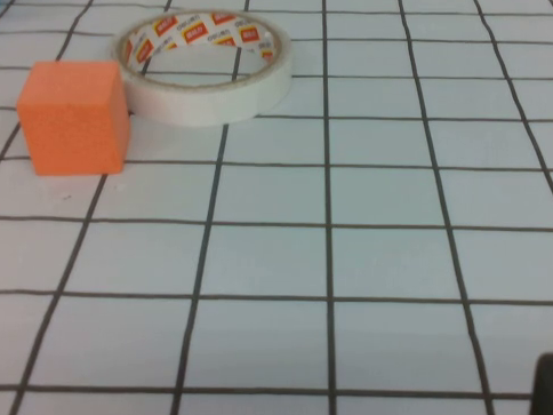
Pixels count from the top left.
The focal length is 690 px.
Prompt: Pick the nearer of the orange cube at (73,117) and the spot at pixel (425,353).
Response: the spot at pixel (425,353)

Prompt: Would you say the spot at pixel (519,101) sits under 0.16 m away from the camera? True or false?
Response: false

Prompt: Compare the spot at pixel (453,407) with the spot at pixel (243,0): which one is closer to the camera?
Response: the spot at pixel (453,407)

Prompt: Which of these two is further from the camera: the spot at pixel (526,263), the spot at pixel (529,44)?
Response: the spot at pixel (529,44)

